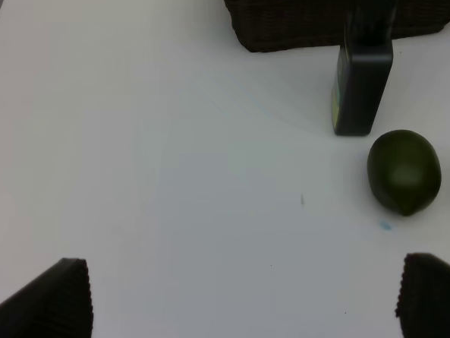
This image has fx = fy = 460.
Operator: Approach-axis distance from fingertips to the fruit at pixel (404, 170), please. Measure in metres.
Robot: Approx. 0.23 meters.
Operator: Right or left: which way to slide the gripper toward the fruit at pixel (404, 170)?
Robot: Hmm, right.
